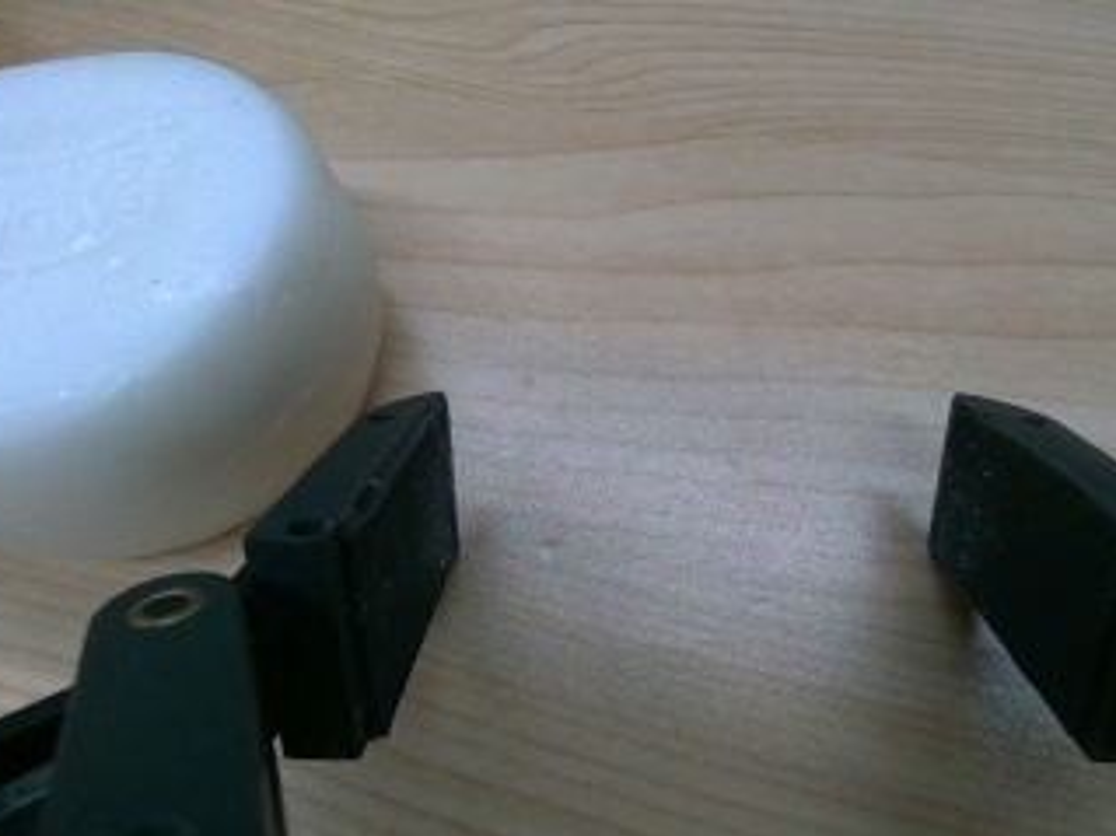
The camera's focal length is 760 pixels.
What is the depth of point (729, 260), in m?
0.130
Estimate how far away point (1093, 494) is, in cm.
6.7
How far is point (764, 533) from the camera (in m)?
0.107
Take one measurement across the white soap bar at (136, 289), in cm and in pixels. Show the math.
Actual span ~ 6.6 cm
Edges: (136, 54), (136, 554)
Span in the image = 554 - 54 = 500 px
